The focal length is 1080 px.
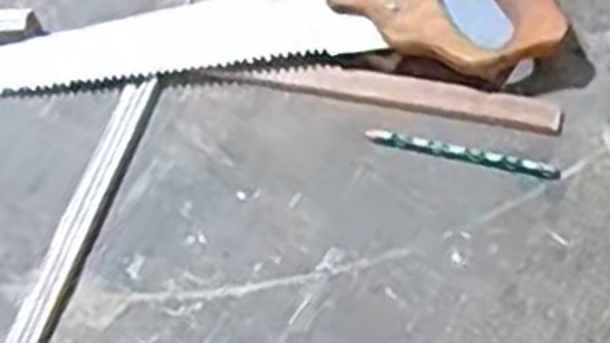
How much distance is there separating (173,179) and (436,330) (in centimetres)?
19.8

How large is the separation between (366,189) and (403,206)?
2.7cm

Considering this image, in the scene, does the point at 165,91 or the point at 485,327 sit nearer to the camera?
the point at 485,327

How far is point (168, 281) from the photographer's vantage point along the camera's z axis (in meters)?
0.672

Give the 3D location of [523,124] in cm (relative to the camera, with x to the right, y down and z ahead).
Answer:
(14.3, -3.1, 70.3)

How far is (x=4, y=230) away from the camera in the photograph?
2.315 feet

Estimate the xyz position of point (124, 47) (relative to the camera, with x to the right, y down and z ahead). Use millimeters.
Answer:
(-122, -84, 750)

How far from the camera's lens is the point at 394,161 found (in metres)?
0.697

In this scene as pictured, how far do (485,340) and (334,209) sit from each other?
0.128 m

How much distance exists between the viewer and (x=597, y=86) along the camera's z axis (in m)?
0.713

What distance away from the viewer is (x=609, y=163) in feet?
2.231

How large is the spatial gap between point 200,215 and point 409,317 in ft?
0.494

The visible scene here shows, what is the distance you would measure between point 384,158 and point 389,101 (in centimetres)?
4.3

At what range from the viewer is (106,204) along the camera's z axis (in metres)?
0.699

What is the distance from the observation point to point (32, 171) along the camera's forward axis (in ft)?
2.365

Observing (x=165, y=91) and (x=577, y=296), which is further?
(x=165, y=91)

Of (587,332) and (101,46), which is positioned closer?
(587,332)

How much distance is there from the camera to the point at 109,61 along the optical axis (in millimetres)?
748

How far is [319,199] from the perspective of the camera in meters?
0.694

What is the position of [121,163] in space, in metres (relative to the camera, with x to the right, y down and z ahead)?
(-0.118, -0.005, 0.712)

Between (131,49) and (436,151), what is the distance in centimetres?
22.0
